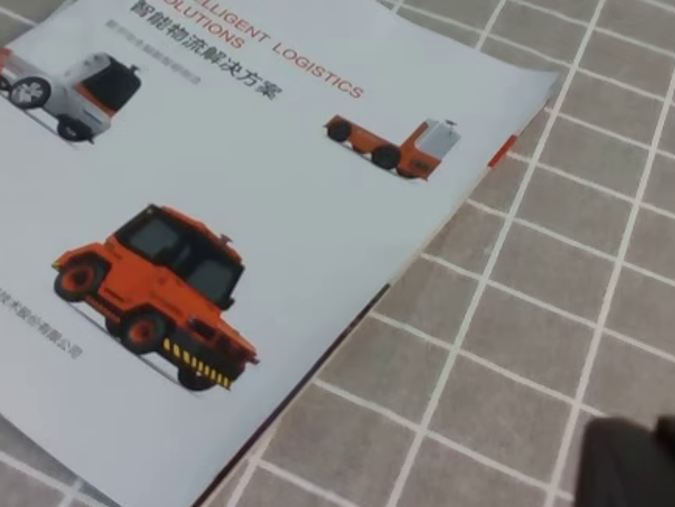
Question: The spot at pixel (139,400) closer than the spot at pixel (430,266)? Answer in JSON.
Answer: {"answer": true}

Question: the camera and the spot at pixel (269,195) more than 34 in apart? Answer in JSON.
Answer: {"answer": false}

Question: the depth at the spot at pixel (272,95), in inches? No need to be exact. Answer in JSON.
Answer: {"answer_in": 16}

Question: If I drew a straight line from the spot at pixel (300,238) to the spot at pixel (350,444), how long would it be, in inches? No need to be exact. Answer in JSON.
Answer: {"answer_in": 3}

Question: Find the distance between the spot at pixel (2,154) and the camera. Report lengths in inches. No need to be exact. Answer in JSON.
Answer: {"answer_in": 14}

Question: I'd like to know the distance between the spot at pixel (2,154) and the spot at pixel (139,400). Report lengths in inches. No need to be exact. Answer in JSON.
Answer: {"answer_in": 5}

Question: How far does the spot at pixel (272,95) sit from the spot at pixel (269,195), in inches? No need to be exact. Answer in JSON.
Answer: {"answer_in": 2}

